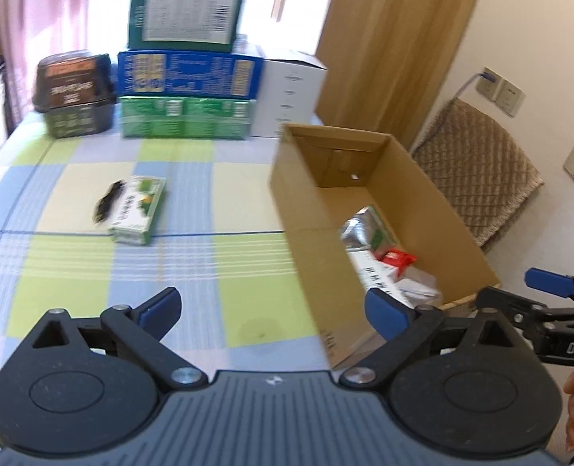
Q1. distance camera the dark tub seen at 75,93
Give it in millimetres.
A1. 403

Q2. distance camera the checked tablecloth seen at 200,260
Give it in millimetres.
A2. 388

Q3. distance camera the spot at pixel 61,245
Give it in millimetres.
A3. 331

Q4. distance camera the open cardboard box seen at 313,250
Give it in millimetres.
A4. 349

